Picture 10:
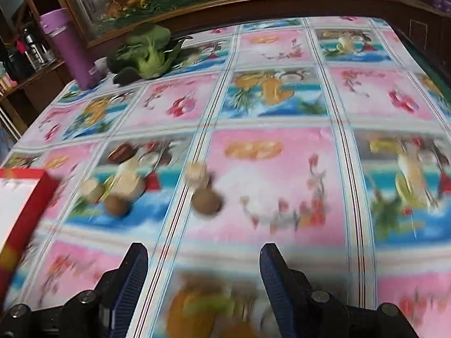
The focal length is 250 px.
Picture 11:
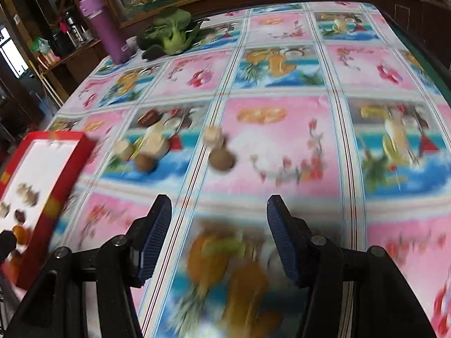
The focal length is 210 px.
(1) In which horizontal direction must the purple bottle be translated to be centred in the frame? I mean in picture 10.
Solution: right
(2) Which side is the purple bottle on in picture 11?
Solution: left
